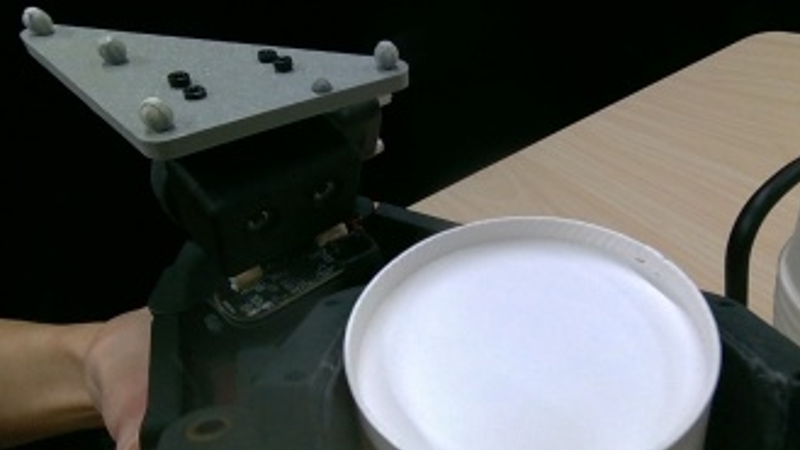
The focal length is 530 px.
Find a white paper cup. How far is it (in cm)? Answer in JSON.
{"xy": [531, 341], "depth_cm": 8.0}
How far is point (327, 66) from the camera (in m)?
0.129
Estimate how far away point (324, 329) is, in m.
0.085
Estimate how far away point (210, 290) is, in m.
0.143
